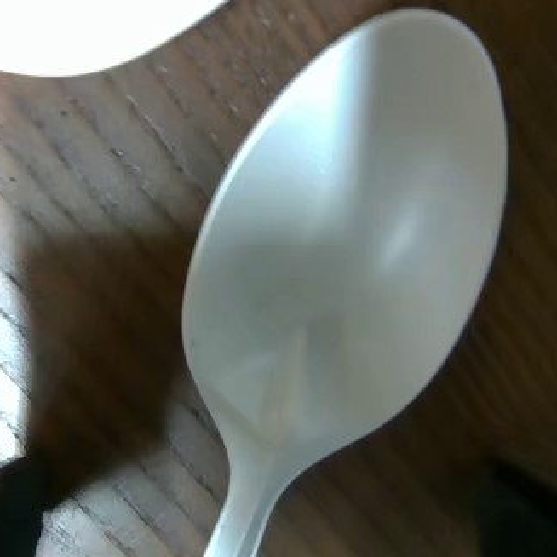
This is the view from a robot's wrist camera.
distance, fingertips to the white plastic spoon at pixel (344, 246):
0.046m
